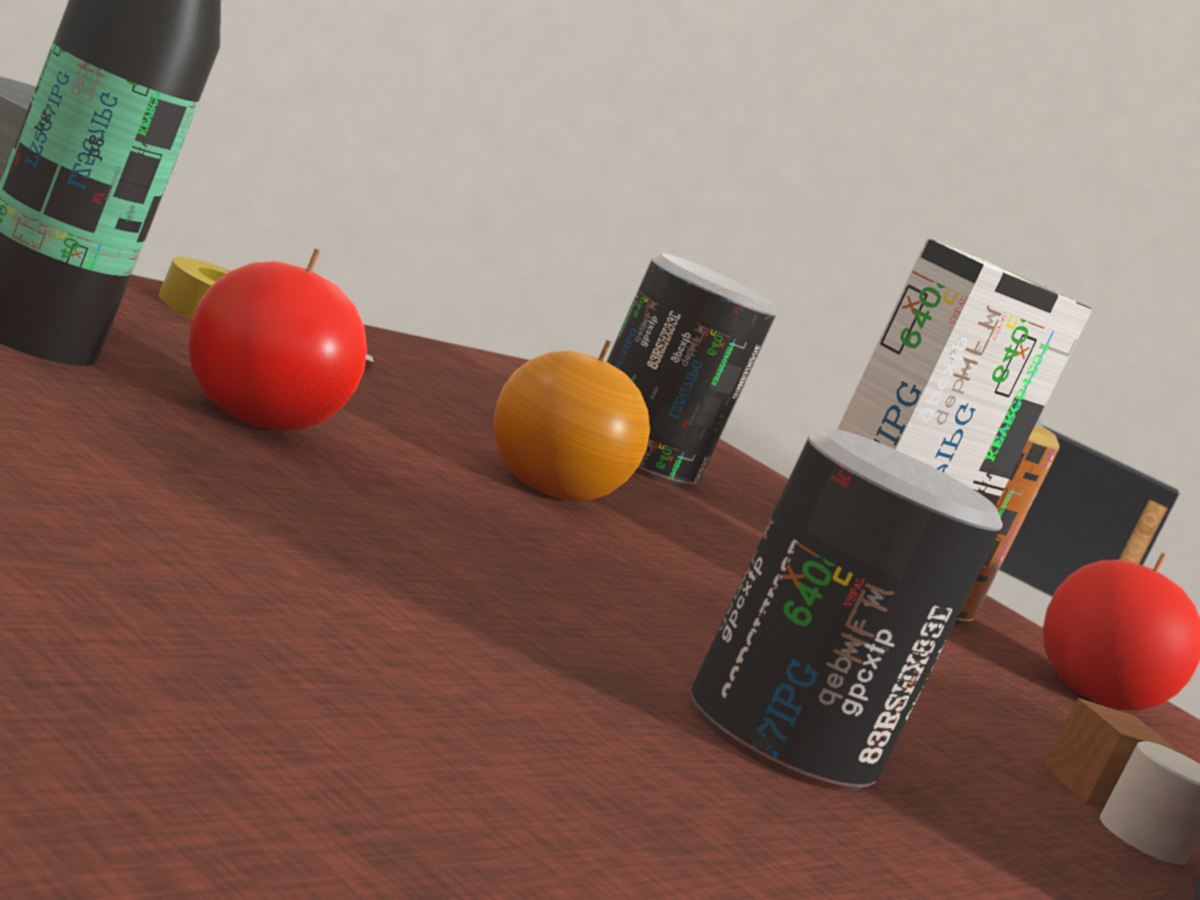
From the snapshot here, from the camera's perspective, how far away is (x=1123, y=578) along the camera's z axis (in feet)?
3.19

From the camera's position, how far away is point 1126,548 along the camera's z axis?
9.379ft

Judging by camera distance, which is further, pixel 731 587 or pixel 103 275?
pixel 731 587

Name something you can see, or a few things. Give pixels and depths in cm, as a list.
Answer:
- block (1097, 749): 81.1 cm

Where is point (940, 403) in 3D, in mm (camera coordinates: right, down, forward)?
(157, -21, 908)

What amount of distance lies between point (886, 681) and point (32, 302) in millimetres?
361

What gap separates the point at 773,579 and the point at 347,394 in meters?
0.22

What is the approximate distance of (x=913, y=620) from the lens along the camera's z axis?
0.67 m

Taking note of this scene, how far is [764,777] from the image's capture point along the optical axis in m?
0.67

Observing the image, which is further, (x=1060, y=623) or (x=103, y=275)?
(x=1060, y=623)

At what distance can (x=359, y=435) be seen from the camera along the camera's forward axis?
34.53 inches

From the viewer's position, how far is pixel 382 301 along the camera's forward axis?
359.9 cm

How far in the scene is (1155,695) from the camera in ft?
3.19

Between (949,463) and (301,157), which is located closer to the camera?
(949,463)

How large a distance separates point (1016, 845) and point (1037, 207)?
349.4 centimetres

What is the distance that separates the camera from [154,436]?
742 millimetres

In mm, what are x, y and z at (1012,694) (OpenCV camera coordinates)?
(196, 116, 937)

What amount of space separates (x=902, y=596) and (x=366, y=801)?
22.5 cm
